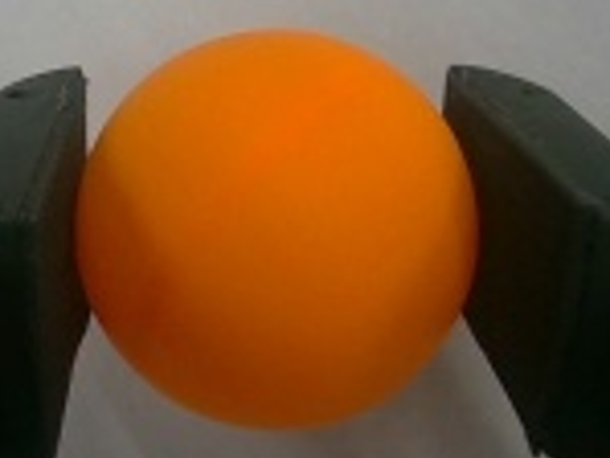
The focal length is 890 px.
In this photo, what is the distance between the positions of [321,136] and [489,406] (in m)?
0.05

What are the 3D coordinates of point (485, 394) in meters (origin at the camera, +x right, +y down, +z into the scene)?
(0.022, 0.021, 0.119)

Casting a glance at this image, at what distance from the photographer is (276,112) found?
0.09m

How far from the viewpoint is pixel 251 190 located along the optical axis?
0.08 metres

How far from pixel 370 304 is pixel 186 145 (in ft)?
0.08

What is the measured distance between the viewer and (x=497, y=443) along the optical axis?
11.8 centimetres

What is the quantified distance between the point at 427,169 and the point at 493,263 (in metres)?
0.01

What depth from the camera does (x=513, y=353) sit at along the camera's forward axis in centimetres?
9.1

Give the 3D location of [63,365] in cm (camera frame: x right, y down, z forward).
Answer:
(-2.4, 1.3, 8.7)

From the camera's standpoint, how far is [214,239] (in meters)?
0.08

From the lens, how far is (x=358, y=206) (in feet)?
0.28

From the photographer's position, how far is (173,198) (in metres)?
0.09

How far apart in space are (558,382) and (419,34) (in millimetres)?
59

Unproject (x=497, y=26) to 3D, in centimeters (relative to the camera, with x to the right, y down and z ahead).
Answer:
(2.6, -2.8, 12.6)

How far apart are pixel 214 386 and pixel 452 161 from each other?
3.3 centimetres

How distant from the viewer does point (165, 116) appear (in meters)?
0.09

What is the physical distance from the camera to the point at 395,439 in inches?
4.64
